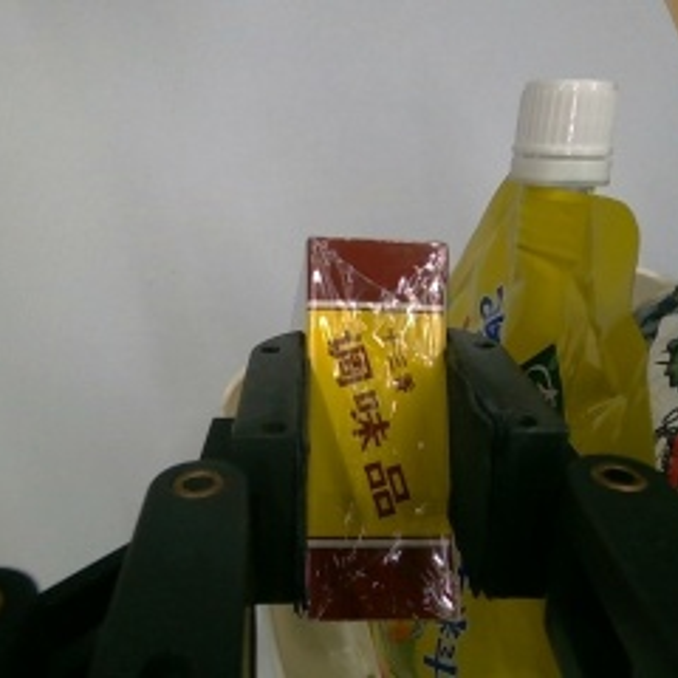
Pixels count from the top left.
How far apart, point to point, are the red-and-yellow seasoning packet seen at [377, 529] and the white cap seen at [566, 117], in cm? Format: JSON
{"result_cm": 9}
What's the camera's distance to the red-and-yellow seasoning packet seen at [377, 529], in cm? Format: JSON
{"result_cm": 9}
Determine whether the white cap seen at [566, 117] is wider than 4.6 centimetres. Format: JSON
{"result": false}
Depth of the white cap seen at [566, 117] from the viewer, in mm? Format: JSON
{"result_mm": 127}
